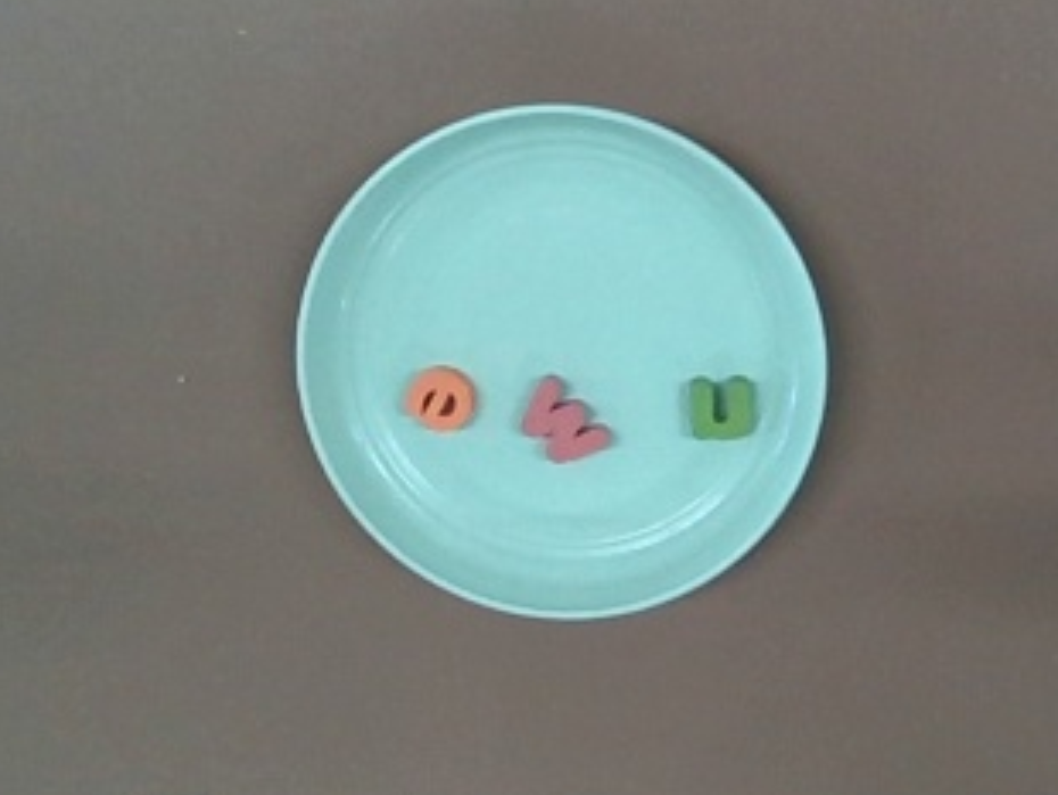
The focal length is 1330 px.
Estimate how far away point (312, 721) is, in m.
0.564
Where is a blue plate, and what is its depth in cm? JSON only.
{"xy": [568, 243], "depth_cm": 50.2}
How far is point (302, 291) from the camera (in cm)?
51.7
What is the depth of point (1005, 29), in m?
0.482
